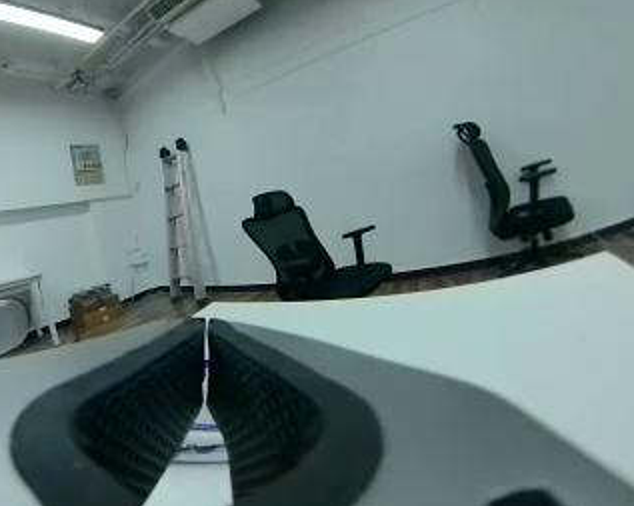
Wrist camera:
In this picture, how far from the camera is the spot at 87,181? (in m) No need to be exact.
Somewhere near 2.9m.
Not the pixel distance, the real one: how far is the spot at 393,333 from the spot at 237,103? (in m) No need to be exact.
Best guess: 2.9m.
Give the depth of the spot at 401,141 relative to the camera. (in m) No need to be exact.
Depth: 2.4m.
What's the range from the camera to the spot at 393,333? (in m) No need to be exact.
It's roughly 0.5m from the lens.
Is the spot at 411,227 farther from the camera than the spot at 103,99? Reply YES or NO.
NO
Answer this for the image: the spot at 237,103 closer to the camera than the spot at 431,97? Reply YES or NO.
NO
